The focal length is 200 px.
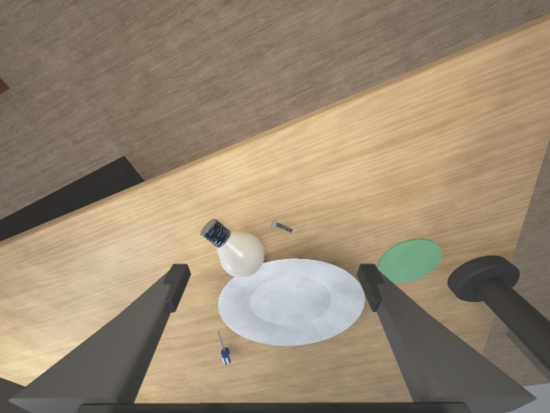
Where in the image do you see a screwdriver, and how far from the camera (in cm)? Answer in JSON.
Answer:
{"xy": [225, 353], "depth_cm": 43.7}

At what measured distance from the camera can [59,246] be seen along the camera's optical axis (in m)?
0.29

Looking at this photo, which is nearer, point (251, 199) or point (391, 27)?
point (251, 199)

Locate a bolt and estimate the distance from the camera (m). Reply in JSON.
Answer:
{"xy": [281, 226], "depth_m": 0.268}

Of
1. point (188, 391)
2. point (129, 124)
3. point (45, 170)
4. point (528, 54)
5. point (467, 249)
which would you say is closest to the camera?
point (528, 54)

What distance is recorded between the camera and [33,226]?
667 millimetres

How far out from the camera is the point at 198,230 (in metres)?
0.28

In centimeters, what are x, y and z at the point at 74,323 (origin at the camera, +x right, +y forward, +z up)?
(-38.6, 39.5, -22.6)

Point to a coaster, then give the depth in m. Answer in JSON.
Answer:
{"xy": [410, 260], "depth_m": 0.309}

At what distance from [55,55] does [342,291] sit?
4.656ft

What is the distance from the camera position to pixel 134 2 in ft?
2.60

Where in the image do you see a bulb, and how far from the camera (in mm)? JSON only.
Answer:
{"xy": [235, 249], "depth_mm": 238}

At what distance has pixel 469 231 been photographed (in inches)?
11.23

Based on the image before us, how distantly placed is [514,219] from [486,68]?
214 millimetres

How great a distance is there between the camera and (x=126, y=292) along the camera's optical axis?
0.35m

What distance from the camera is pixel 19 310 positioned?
0.37 metres

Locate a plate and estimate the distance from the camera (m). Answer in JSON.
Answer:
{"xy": [292, 302], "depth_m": 0.360}

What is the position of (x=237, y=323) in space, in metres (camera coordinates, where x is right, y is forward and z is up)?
(-0.068, 0.376, -0.213)

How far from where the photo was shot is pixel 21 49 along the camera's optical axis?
86.6cm

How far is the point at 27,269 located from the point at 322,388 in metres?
0.72

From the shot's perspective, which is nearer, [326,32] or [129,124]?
[326,32]

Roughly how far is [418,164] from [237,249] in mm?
228
